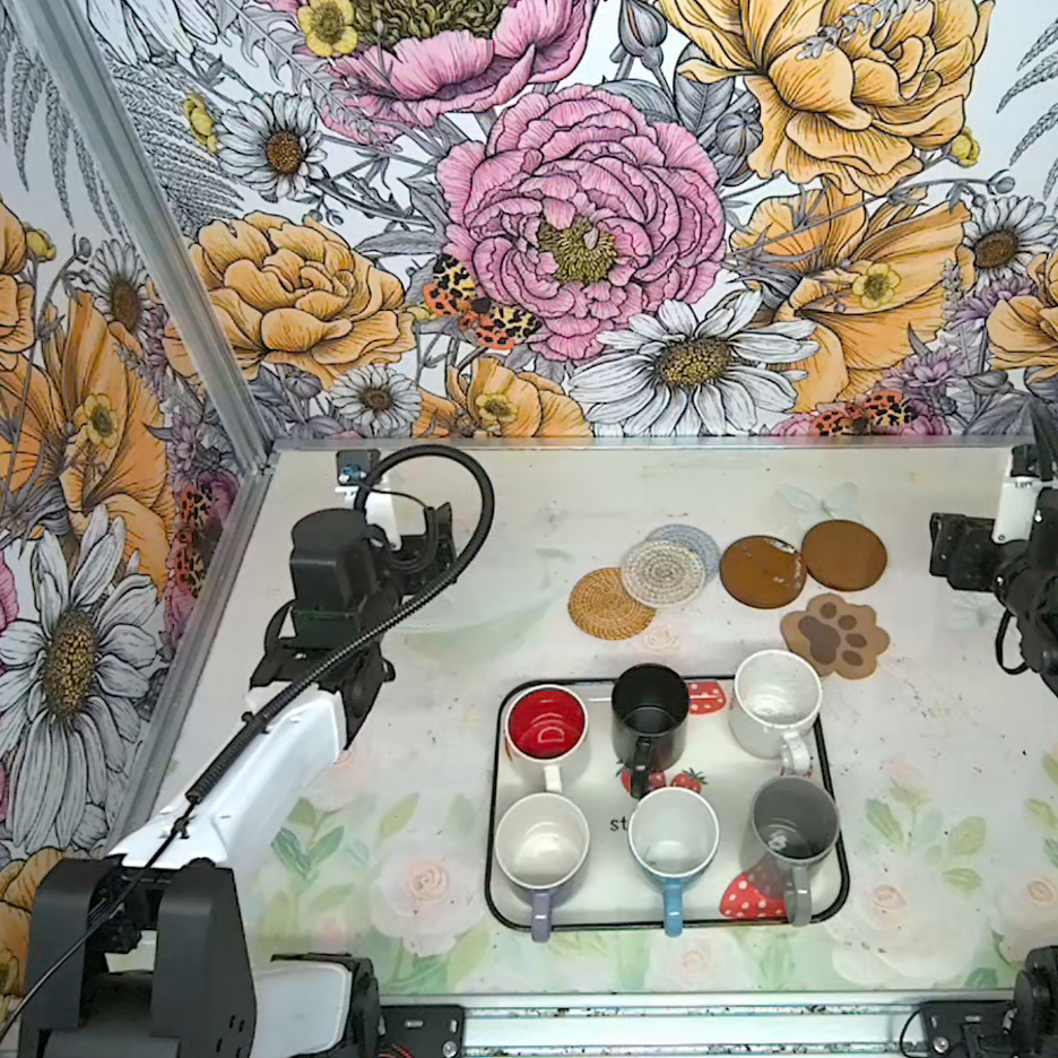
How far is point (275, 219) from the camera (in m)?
1.023
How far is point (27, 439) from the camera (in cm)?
80.7
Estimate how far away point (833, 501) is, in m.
1.208
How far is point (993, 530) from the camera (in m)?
0.803
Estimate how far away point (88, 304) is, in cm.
90.7
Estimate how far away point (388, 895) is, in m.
0.840
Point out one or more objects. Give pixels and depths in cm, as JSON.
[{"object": "white mug blue handle", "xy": [674, 838], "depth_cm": 85.8}, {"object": "white mug purple handle", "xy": [543, 840], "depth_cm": 86.0}, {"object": "grey mug", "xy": [795, 820], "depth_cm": 85.2}, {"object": "black mug", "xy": [650, 703], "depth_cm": 92.1}, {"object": "red interior mug", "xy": [547, 723], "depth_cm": 93.2}, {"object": "white tray with strawberries", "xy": [570, 838], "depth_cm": 85.4}]
